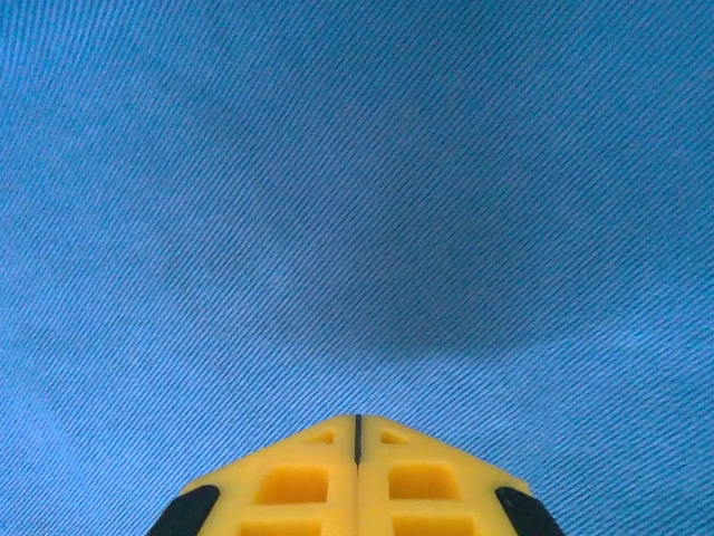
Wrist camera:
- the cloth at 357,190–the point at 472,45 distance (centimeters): 4.0
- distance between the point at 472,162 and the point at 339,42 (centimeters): 4.0
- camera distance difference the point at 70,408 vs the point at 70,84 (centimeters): 2.5
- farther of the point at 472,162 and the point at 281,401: point at 281,401
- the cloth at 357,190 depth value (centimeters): 10.5
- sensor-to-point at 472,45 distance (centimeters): 9.4
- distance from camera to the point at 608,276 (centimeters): 10.1
